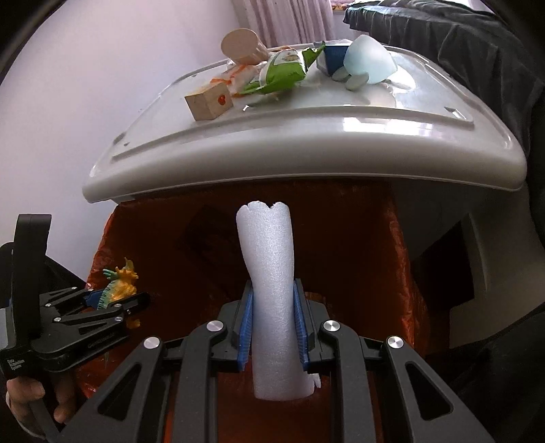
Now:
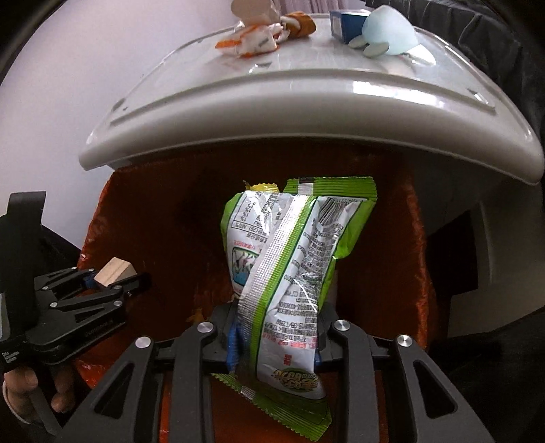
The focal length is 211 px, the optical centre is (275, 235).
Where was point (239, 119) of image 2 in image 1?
[234, 163]
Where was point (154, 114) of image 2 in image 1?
[155, 154]
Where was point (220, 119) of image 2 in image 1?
[217, 162]
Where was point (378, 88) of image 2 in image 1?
[359, 122]
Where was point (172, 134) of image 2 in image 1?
[174, 174]
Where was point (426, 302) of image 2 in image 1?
[411, 318]
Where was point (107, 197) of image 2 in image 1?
[111, 230]
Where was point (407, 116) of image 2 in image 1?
[385, 149]
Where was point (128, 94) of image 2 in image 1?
[128, 129]
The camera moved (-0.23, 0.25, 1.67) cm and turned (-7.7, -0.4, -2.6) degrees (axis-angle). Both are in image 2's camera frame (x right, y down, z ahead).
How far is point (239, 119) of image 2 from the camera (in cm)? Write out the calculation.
In image 1: (234, 163)
Lens distortion: too large to triangulate
Depth: about 12.3 cm
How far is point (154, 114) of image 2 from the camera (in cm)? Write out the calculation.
In image 1: (155, 154)
Lens distortion: too large to triangulate
Depth: about 15.6 cm
